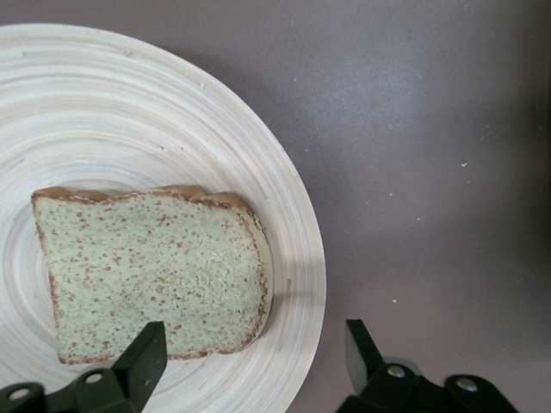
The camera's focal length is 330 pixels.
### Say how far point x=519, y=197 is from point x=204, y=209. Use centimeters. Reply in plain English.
distance from point x=519, y=197 to point x=204, y=209 is roughly 21.8 centimetres

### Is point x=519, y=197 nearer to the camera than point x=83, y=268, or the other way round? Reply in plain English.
Weighing point x=83, y=268 against point x=519, y=197 for camera distance, the nearer is point x=83, y=268.

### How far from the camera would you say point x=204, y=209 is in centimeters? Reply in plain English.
The distance from the camera to point x=204, y=209 comes out to 19.0 centimetres.

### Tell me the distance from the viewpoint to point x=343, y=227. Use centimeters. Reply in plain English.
The camera is separated from point x=343, y=227 by 23.8 centimetres.

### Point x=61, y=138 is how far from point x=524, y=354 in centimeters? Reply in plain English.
Straight-line distance, point x=524, y=354 to point x=61, y=138: 36.0 centimetres.

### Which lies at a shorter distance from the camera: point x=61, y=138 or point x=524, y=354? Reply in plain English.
Between point x=61, y=138 and point x=524, y=354, the one that comes first in depth is point x=61, y=138.

